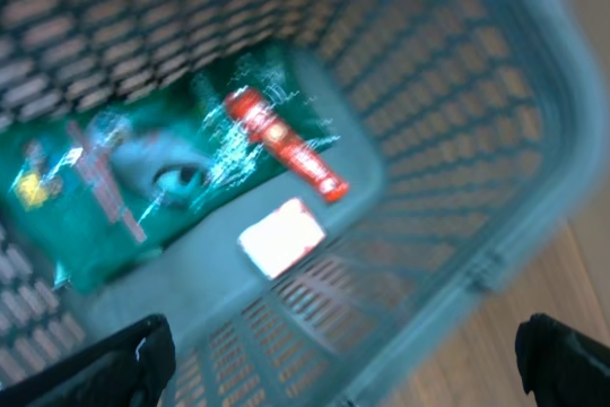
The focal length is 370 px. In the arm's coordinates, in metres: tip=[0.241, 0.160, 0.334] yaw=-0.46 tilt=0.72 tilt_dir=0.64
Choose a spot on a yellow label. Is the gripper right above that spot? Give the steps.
Yellow label: pixel (32, 193)
Going straight down, the gripper lands at: (238, 282)
Error right in the picture ≈ -0.175 m
Error up in the picture ≈ 0.075 m
Picture right, in the arm's axes = (cos(yaw), sin(yaw)) = (cos(-0.46), sin(-0.46)) = (0.896, -0.444)
Picture up, in the arm's axes = (-sin(yaw), cos(yaw)) = (0.444, 0.896)
Move = error right × picture right + error up × picture up = -0.175 × (0.896, -0.444) + 0.075 × (0.444, 0.896) = (-0.123, 0.145) m
Goal = tip + move = (0.241, 0.160) + (-0.123, 0.145) = (0.118, 0.305) m
Length of the move = √((-0.123)² + 0.145²) = 0.190 m
Lined up (within 0.02 m)? 0.190 ≥ 0.02, so no
